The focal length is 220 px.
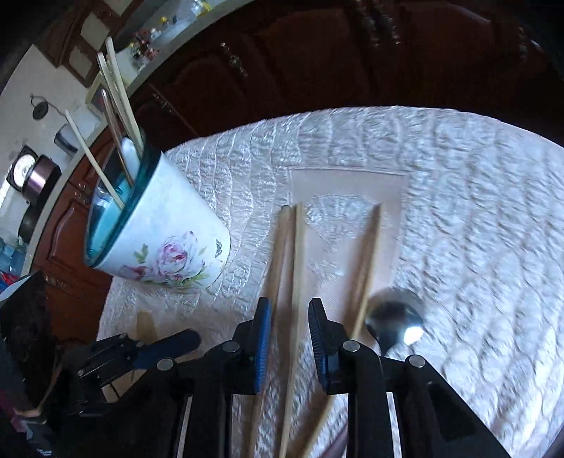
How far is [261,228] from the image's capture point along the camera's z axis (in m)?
0.20

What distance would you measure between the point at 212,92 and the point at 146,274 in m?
0.74

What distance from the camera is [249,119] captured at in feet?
2.28

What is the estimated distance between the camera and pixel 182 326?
19.9cm

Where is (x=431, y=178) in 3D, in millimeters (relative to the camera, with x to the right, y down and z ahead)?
(104, -51, 122)

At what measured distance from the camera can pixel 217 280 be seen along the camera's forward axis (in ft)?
0.67

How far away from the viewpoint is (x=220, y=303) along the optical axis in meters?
0.19

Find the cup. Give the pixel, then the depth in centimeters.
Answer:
(166, 233), 14.0 centimeters

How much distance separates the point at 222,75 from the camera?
20.24 inches

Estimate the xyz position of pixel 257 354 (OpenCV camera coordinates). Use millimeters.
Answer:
(-10, 40, 77)

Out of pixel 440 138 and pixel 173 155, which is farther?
pixel 173 155

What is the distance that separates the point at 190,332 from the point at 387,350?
5.63 inches

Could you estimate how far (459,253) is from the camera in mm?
114

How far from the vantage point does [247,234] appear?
0.21 metres

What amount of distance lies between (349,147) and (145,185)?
151 mm

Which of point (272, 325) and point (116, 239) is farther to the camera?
point (272, 325)

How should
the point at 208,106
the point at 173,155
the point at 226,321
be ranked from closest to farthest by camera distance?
1. the point at 226,321
2. the point at 173,155
3. the point at 208,106

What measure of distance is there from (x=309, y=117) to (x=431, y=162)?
0.11 metres
